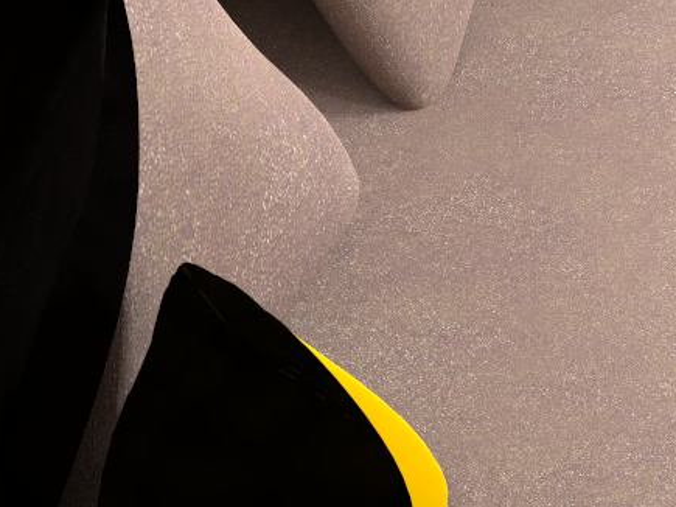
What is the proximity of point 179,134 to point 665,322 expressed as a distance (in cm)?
46

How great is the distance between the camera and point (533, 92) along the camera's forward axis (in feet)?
4.35

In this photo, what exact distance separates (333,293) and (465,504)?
0.75 ft

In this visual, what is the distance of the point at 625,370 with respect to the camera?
1114 millimetres

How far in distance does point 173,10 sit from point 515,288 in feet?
1.30

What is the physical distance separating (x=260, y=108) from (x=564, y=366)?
33cm

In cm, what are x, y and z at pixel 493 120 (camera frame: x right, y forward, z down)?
(15, 130, -13)

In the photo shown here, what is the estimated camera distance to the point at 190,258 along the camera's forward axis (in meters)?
0.94

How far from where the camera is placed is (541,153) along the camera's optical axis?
50.0 inches

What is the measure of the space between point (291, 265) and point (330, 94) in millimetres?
282

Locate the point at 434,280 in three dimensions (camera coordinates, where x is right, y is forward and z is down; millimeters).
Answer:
(83, 1180, 23)

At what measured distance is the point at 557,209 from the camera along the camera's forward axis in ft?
4.02

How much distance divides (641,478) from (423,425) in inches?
6.9

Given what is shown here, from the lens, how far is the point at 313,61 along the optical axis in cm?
137

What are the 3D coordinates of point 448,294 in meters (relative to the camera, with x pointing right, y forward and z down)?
(0.09, 1.17, 0.04)

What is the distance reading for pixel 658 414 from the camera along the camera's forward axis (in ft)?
3.57

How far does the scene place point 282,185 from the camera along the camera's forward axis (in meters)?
1.06

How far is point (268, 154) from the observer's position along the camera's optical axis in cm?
103
